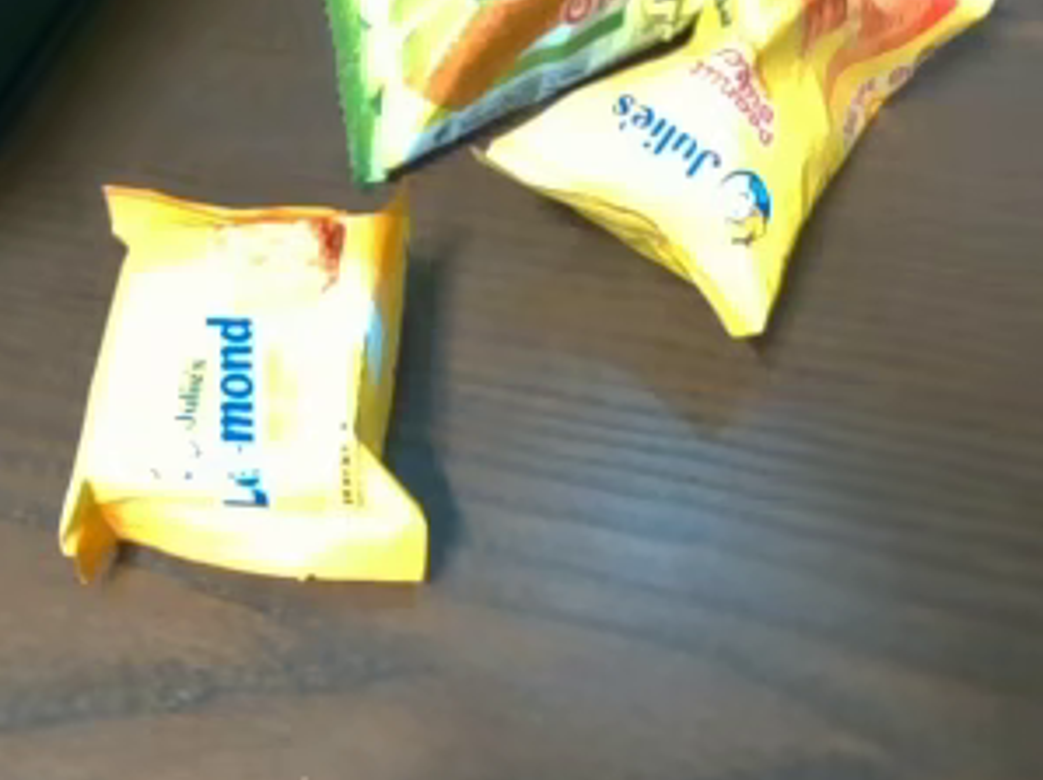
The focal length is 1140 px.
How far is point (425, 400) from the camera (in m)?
0.220
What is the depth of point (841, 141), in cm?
24.0
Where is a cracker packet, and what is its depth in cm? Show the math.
Location: (467, 36)
Endpoints: (341, 61), (689, 0)
Span in the image = sqrt((689 - 341)^2 + (61 - 0)^2) = 353 px
True span: about 7.7 cm
Depth = focal length * true span / span in the image = 1140 * 7.7 / 353 = 24.9 cm
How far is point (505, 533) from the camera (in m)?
0.206
